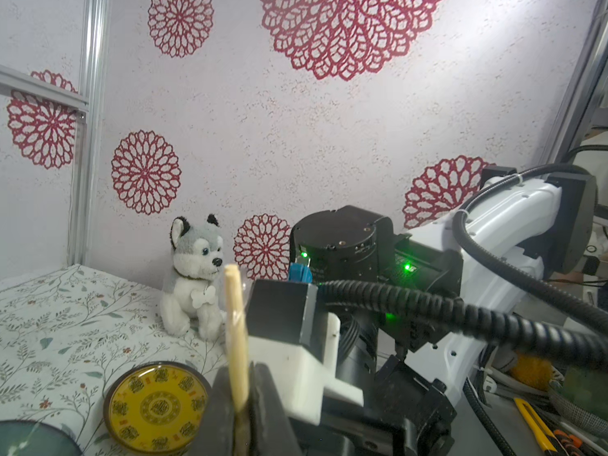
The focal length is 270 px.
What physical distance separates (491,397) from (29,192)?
1.080 meters

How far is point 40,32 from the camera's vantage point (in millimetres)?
475

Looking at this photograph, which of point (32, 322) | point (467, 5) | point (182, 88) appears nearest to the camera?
point (32, 322)

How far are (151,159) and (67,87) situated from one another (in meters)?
0.244

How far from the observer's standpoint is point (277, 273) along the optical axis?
70.4cm

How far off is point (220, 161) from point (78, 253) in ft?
1.606

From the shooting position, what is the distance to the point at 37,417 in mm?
271

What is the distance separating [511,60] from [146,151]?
81.2 centimetres

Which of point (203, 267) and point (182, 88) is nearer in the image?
point (203, 267)

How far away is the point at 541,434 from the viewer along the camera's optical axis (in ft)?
1.896

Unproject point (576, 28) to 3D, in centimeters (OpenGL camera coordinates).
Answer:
(47.0, 33.3, -59.1)

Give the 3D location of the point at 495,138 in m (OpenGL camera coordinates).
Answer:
(0.367, 0.168, -0.629)

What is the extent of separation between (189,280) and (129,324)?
136 mm

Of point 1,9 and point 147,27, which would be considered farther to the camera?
point 147,27

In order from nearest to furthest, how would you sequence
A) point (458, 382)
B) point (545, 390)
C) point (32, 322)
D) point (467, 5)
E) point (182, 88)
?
point (458, 382), point (32, 322), point (467, 5), point (182, 88), point (545, 390)

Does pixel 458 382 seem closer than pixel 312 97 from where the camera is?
Yes

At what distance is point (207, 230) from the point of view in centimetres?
51.6

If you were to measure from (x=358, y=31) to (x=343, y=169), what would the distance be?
0.873ft

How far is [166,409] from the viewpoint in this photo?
1.143ft

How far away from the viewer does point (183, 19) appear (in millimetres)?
609

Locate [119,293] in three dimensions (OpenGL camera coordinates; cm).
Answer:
(-41.8, -13.9, -55.7)

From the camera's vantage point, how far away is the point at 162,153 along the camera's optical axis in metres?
0.664

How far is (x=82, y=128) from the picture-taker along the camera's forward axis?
63.0cm
